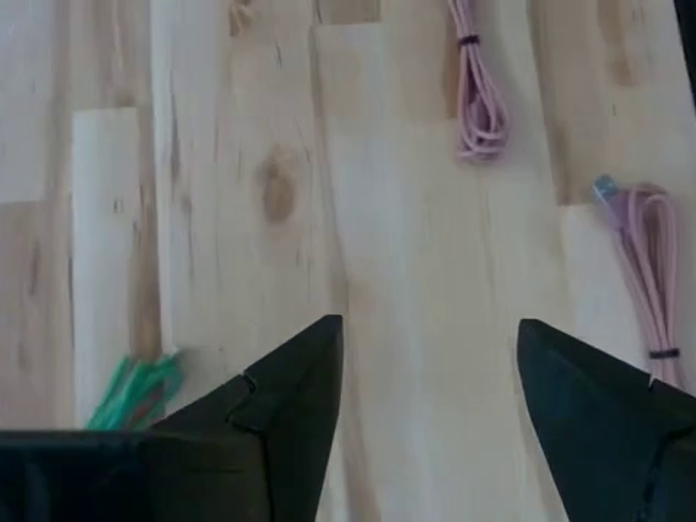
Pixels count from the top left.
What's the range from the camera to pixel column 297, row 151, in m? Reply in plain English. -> Its depth is about 0.27 m.
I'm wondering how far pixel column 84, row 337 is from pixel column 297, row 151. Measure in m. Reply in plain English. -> Somewhere around 0.15 m.
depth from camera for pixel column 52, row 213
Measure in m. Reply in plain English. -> Roughly 0.27 m from the viewpoint.
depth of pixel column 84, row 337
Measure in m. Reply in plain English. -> 0.25 m.
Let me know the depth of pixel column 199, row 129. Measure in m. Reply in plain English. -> It's 0.27 m away.
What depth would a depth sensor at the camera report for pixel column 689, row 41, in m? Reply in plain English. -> That's 0.27 m.
